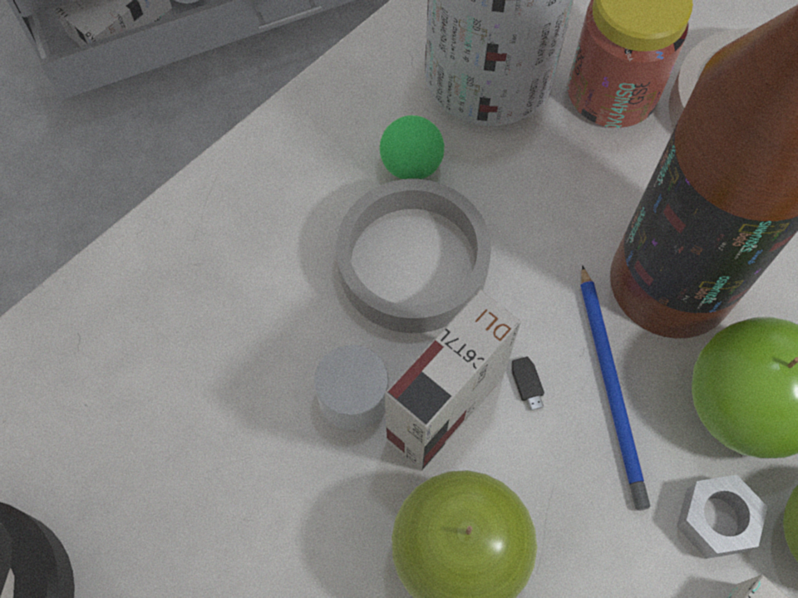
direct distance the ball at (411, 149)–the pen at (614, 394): 7.4 inches.
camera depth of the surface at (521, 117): 24.6 inches.
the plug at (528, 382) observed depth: 22.0 inches.
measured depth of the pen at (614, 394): 21.8 inches.
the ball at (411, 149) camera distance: 22.9 inches.
